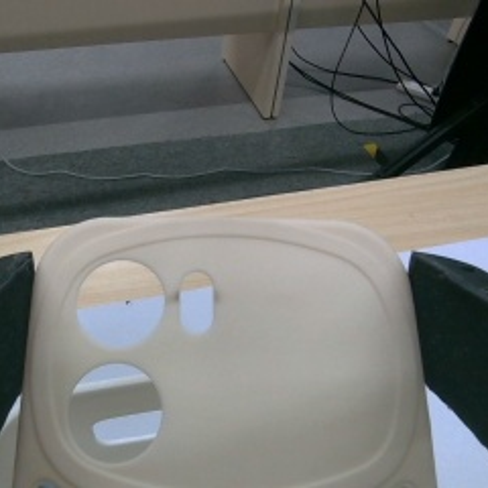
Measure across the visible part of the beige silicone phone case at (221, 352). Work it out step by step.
True size ≈ 7.8 cm
Opposite edges: (29, 352), (417, 352)
Size in pixels = 417 − 29 = 388 px
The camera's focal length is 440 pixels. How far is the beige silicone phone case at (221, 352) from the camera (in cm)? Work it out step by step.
Depth = focal length × true size / size in pixels = 440 × 7.8 / 388 = 8.8 cm
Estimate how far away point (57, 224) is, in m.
1.299
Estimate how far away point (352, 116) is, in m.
1.699
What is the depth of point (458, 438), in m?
0.223
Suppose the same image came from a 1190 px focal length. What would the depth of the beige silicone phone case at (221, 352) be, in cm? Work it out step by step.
Depth = focal length × true size / size in pixels = 1190 × 7.8 / 388 = 23.9 cm
